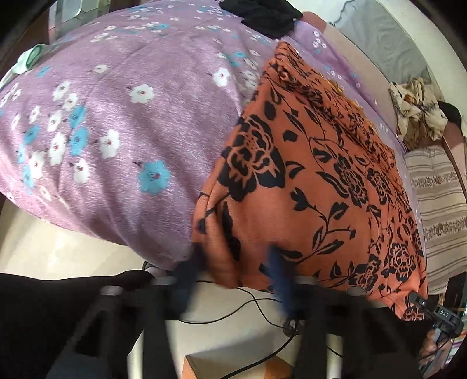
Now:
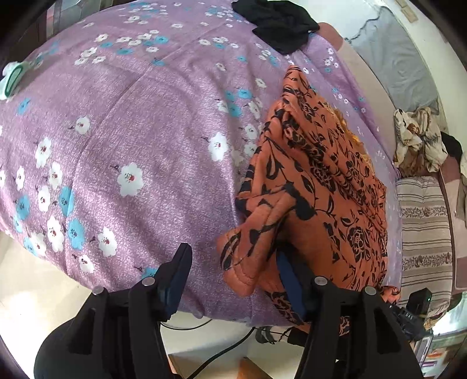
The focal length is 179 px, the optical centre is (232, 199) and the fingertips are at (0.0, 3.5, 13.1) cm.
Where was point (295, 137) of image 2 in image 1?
[291, 79]
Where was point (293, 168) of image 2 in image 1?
[295, 100]
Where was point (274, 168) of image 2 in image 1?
[277, 97]
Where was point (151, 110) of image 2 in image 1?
[161, 58]
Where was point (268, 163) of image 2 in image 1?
[271, 92]
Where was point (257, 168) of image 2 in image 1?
[261, 93]
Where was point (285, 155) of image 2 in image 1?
[286, 90]
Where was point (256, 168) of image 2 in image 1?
[260, 93]
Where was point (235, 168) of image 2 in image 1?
[239, 91]
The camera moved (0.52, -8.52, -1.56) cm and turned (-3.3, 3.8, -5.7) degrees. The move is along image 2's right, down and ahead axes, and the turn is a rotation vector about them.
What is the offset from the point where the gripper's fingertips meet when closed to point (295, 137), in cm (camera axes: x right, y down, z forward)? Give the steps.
In image 1: (291, 79)
Lens distortion: too large to triangulate
Estimated depth: about 20.4 cm
Right of the camera: about 7.8 cm
Down from the camera: about -7.8 cm
Offset = (right, down, depth) - fingertips = (7.8, -7.8, 20.4) - (0.0, 3.5, 13.1) = (7.8, -11.3, 7.3) cm
Would closing now pinch that exact spot? no
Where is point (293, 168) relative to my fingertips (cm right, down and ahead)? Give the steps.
In image 1: (295, 100)
Lens distortion: too large to triangulate
Estimated depth: about 19.1 cm
Right of the camera: about 6.8 cm
Down from the camera: about -3.6 cm
Offset = (right, down, depth) - fingertips = (6.8, -3.6, 19.1) - (0.0, 3.5, 13.1) = (6.8, -7.1, 6.0) cm
Would closing now pinch that exact spot? no
